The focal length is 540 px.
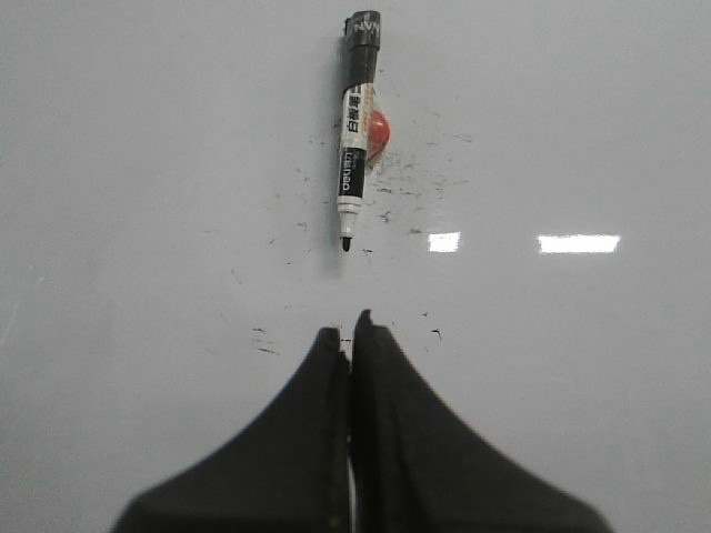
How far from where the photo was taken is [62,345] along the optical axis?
13.10 inches

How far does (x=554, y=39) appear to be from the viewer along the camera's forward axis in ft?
1.089

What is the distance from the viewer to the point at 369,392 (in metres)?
0.100

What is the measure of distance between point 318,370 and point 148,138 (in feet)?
0.919

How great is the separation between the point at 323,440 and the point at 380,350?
3.7cm

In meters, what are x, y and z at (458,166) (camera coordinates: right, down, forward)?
(0.062, -0.046, 0.330)

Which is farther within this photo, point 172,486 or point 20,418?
point 20,418

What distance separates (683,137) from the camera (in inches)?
12.73

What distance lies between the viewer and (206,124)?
1.115 feet

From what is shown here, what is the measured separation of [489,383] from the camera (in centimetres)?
31.8

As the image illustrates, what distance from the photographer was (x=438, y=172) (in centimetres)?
33.0

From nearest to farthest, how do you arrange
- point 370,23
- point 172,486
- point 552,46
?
1. point 172,486
2. point 370,23
3. point 552,46

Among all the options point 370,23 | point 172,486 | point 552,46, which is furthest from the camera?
point 552,46

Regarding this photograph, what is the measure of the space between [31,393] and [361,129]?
25.3cm

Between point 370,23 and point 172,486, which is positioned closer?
point 172,486

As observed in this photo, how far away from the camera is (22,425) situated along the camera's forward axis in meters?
0.330

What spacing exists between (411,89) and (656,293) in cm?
18.7

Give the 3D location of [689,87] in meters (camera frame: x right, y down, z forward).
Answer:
(0.197, -0.092, 0.325)

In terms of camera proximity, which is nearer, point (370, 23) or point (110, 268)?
point (370, 23)

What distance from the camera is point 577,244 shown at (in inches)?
12.67

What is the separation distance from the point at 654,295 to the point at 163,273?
29.0 centimetres

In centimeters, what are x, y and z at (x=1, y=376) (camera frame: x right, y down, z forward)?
(-21.5, 8.2, 33.3)

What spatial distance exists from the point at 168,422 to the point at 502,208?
9.30 inches
